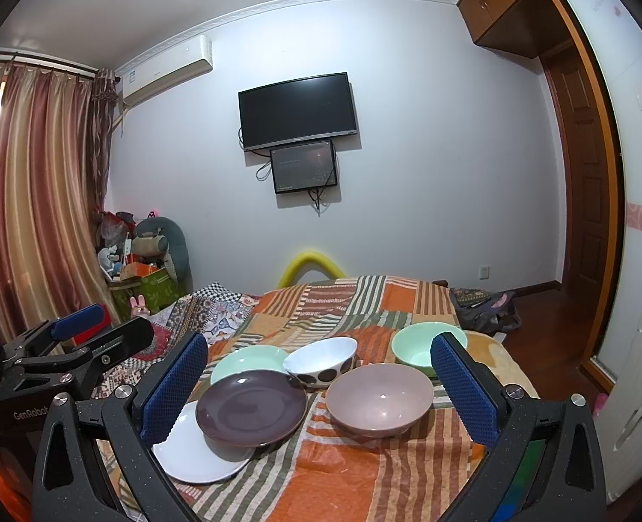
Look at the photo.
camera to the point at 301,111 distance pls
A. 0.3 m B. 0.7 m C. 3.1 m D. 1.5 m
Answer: D
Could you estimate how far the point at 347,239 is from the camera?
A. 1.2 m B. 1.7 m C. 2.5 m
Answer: B
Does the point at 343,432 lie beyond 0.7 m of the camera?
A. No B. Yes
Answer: A
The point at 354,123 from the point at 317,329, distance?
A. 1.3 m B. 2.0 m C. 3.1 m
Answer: A
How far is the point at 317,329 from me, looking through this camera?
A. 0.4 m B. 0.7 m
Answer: B
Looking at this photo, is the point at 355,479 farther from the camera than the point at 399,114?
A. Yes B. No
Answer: B
